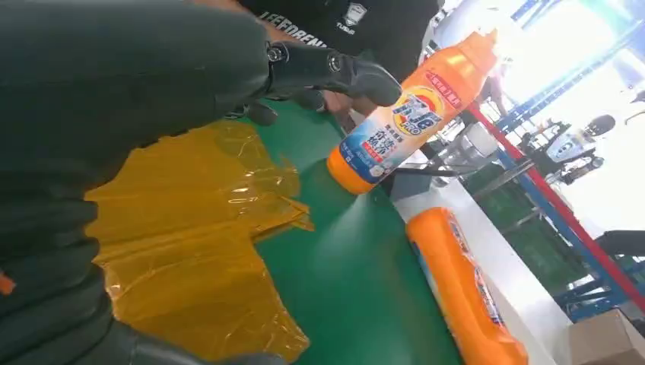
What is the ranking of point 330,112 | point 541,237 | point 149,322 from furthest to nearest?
point 541,237 → point 330,112 → point 149,322

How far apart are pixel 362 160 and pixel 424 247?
153 mm

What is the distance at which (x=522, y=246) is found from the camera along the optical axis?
5.974 feet

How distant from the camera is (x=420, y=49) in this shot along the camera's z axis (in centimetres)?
81.5

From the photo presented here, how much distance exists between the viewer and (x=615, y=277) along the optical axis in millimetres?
1527

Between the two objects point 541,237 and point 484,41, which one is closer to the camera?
point 484,41

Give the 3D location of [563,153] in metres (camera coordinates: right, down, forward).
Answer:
(1.896, -0.243, 2.587)

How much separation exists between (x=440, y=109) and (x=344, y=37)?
1.520 feet

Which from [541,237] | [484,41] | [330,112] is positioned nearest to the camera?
[484,41]

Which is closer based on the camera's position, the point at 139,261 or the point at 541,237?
the point at 139,261

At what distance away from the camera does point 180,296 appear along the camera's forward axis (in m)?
0.232

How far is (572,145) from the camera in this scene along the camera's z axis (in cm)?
255.6

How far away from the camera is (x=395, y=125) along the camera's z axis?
43.1 centimetres

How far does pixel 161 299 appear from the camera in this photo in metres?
0.222

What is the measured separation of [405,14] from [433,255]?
0.570 meters

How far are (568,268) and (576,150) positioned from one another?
1.295m

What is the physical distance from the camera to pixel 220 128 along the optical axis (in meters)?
0.386

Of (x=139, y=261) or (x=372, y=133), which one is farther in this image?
(x=372, y=133)

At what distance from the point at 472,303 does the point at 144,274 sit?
1.222ft

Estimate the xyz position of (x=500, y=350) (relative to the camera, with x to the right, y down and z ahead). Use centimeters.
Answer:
(20.4, 19.7, 38.1)

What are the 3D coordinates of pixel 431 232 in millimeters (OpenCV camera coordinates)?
(149, 69, 468)

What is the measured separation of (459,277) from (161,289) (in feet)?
1.174

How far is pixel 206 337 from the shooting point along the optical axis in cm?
22.7
